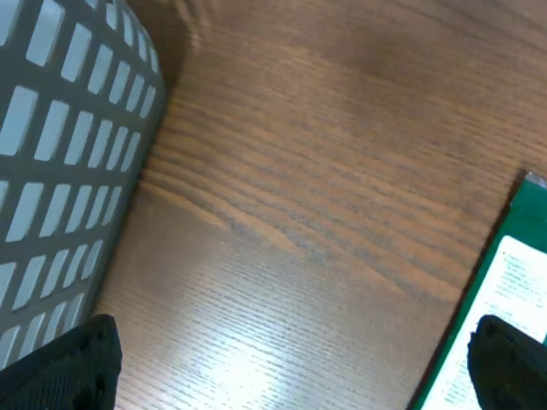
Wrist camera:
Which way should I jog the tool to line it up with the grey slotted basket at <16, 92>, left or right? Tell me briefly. From the hand's current position, the grey slotted basket at <16, 92> is to the left.
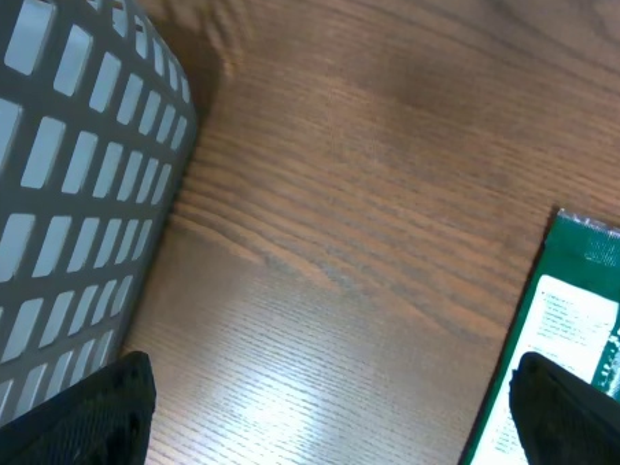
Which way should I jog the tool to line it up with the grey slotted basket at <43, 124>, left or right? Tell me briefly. From the hand's current position, the grey slotted basket at <43, 124> is to the left.
